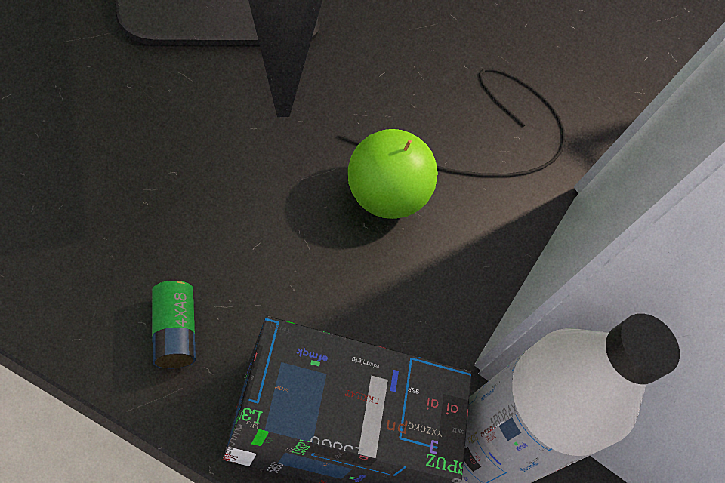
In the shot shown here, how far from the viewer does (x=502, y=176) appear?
0.616 metres

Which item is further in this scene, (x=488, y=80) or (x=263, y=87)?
(x=488, y=80)

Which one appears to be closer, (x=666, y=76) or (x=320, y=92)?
(x=320, y=92)

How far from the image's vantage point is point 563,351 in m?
0.365

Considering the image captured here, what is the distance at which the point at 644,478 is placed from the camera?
0.493 m

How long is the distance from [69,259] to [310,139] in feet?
0.674

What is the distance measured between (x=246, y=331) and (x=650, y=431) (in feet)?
0.872

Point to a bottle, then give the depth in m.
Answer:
(564, 400), 0.357 m

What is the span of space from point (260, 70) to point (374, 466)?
34.8 centimetres

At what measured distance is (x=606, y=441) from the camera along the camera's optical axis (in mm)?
363

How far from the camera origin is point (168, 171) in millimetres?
534

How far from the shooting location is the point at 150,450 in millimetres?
450

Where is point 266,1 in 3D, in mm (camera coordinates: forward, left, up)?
(459, 61, 152)

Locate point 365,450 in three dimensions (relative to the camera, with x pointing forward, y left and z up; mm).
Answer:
(391, -1, -113)

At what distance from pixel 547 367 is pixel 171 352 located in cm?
22.2

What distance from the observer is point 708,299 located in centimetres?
35.7

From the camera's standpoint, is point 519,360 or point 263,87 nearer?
point 519,360

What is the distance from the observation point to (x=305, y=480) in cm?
45.0
